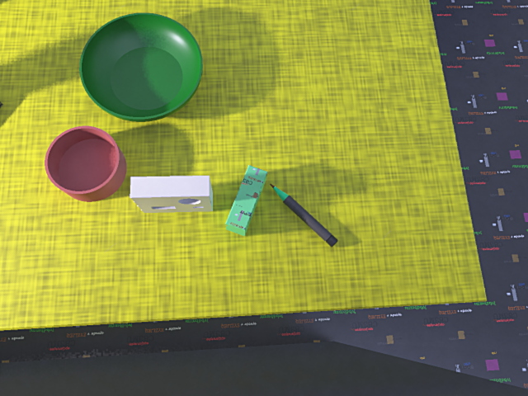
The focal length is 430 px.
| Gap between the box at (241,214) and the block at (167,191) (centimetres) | 2.2 cm |
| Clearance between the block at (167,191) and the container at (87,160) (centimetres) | 2.9 cm |
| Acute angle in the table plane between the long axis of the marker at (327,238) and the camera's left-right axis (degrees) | 44° |
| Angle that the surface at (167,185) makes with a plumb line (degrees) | 90° |
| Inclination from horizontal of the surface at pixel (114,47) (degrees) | 35° |
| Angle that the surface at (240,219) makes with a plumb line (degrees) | 90° |
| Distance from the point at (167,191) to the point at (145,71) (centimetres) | 18.6 cm |
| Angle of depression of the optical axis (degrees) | 74° |
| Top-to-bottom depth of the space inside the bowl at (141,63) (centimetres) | 3.0 cm |
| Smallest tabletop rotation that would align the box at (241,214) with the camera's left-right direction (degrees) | 70° |
